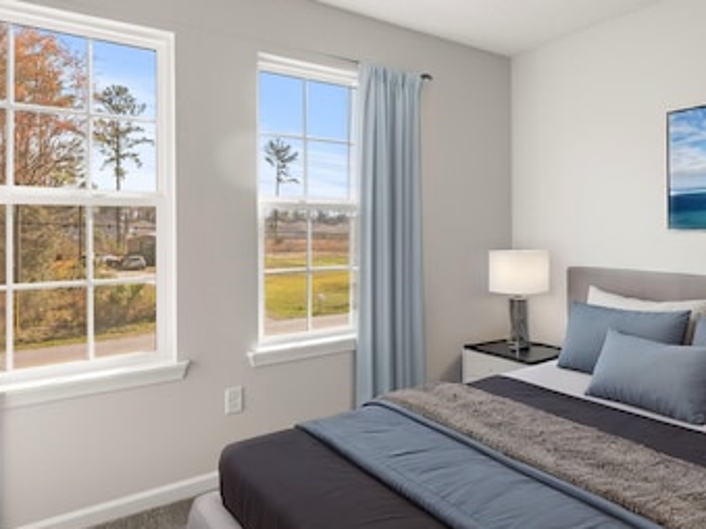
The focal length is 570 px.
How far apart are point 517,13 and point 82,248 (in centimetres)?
269

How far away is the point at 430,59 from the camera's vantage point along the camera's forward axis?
3713mm

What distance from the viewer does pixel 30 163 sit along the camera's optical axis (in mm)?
2806

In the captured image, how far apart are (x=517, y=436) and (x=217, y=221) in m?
1.87

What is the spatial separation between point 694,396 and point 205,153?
256 cm

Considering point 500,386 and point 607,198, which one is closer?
point 500,386

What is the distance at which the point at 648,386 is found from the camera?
2301mm

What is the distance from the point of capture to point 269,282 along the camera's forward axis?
3.38 meters

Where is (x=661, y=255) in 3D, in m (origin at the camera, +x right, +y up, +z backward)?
(1.81, 0.06, -3.09)

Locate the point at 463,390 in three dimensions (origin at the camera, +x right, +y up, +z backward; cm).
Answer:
(52, -57, -260)

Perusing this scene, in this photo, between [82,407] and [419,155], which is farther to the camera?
[419,155]

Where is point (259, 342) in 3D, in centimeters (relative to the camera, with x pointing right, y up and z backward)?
(-49, -42, -330)

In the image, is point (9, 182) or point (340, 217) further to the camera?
point (340, 217)

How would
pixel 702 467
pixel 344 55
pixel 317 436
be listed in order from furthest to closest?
pixel 344 55 > pixel 317 436 > pixel 702 467

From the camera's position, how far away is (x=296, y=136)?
342cm

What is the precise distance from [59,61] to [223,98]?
2.39ft

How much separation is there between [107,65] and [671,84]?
299cm

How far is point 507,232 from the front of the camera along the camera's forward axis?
4164 mm

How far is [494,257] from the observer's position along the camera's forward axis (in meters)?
3.69

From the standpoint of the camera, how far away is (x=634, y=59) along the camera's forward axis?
10.3 ft

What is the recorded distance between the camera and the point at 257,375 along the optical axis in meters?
3.27

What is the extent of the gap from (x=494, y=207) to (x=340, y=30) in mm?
1640

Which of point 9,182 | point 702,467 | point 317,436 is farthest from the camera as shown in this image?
point 9,182
